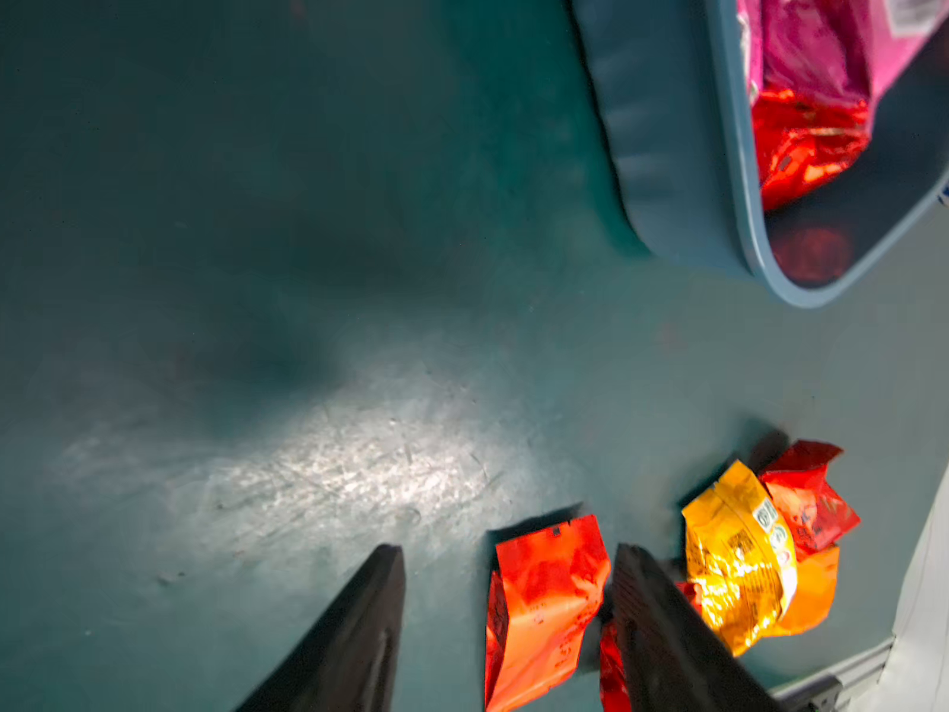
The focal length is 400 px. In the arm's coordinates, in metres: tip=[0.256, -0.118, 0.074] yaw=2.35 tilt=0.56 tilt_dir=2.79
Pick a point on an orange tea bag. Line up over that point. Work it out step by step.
Orange tea bag: pixel (546, 587)
Going straight down, the gripper lands at: (428, 453)
Offset right in the image ≈ 0.044 m
Offset up in the image ≈ -0.063 m
Image right, in the arm's axes = (cos(yaw), sin(yaw)) = (cos(2.35), sin(2.35)) = (-0.703, 0.711)
Image up, in the arm's axes = (-sin(yaw), cos(yaw)) = (-0.711, -0.703)
Move = offset right × image right + offset up × image up = 0.044 × (-0.703, 0.711) + (-0.063) × (-0.711, -0.703) = (0.014, 0.076) m
New position = tip + move = (0.256, -0.118) + (0.014, 0.076) = (0.270, -0.042) m
Length of the move = √(0.014² + 0.076²) = 0.077 m
Lined up before moving (within 0.02 m)? 0.077 ≥ 0.02, so no
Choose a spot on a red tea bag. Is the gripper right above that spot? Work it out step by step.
Red tea bag: pixel (819, 515)
Going straight down, the gripper lands at: (428, 453)
Offset right in the image ≈ 0.247 m
Offset up in the image ≈ -0.091 m
Image right, in the arm's axes = (cos(yaw), sin(yaw)) = (cos(2.35), sin(2.35)) = (-0.703, 0.711)
Image up, in the arm's axes = (-sin(yaw), cos(yaw)) = (-0.711, -0.703)
Move = offset right × image right + offset up × image up = 0.247 × (-0.703, 0.711) + (-0.091) × (-0.711, -0.703) = (-0.109, 0.240) m
New position = tip + move = (0.256, -0.118) + (-0.109, 0.240) = (0.147, 0.122) m
Length of the move = √((-0.109)² + 0.240²) = 0.264 m
Lined up (within 0.02 m)? 0.264 ≥ 0.02, so no
